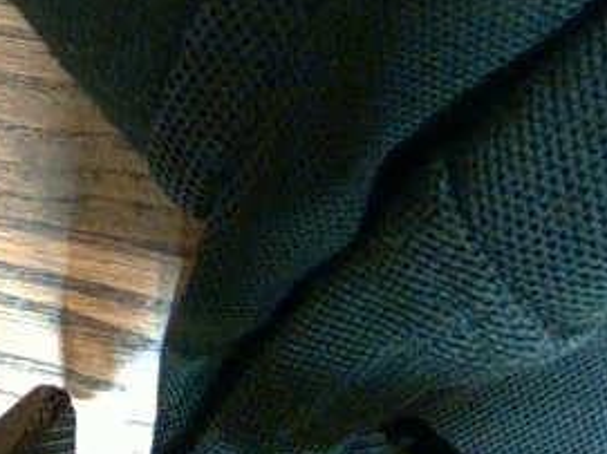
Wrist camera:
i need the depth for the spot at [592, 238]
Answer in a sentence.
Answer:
The spot at [592, 238] has a depth from the camera of 2.6 in.
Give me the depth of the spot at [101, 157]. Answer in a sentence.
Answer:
From where the picture was taken, the spot at [101, 157] is about 3.4 in away.
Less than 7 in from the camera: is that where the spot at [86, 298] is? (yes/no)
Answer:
yes
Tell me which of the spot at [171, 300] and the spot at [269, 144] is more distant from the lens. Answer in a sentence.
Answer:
In terms of distance to the camera, between the spot at [171, 300] and the spot at [269, 144] the larger belongs to the spot at [171, 300].
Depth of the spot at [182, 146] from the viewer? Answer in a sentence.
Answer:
The z-distance from the camera to the spot at [182, 146] is 2.9 in.
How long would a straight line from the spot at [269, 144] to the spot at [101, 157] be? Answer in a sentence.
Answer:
The real-world distance between the spot at [269, 144] and the spot at [101, 157] is approximately 1.0 in.
